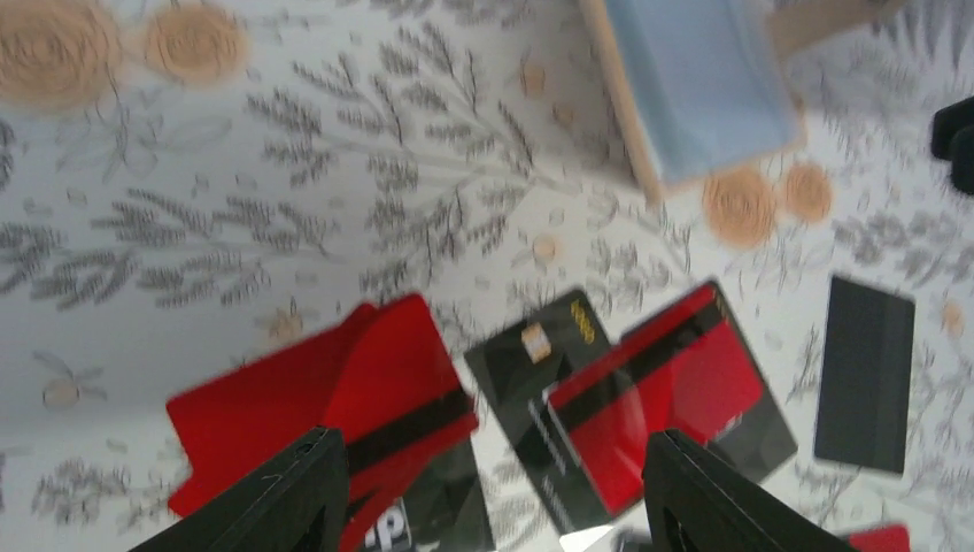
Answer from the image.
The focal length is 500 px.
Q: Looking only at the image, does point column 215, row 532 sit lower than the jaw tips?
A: Yep.
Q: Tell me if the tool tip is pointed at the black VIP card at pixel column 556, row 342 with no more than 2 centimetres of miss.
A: Nope.
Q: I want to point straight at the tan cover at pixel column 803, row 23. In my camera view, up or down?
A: In the wrist camera frame, the gripper points at the tan cover at pixel column 803, row 23 by going up.
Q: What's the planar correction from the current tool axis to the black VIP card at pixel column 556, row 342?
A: To center the black VIP card at pixel column 556, row 342 on the tool axis, the gripper moves 2.2 centimetres right and 3.1 centimetres down.
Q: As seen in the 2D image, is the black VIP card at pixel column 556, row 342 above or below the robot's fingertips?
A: In the 2D image, the black VIP card at pixel column 556, row 342 is above the robot's fingertips.
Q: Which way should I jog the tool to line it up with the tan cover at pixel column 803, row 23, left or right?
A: Measured against the claw, the tan cover at pixel column 803, row 23 lies right.
